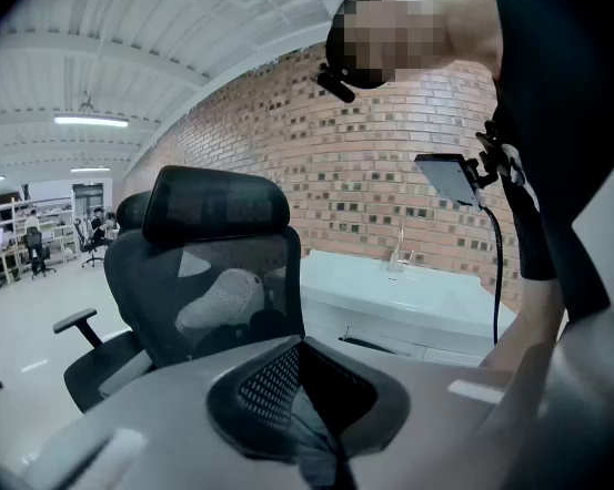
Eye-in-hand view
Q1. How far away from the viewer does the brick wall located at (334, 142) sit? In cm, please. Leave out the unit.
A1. 95.4

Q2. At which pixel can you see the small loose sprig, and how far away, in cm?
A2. small loose sprig not visible

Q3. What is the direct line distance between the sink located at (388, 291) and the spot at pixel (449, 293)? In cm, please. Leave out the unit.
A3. 27.6

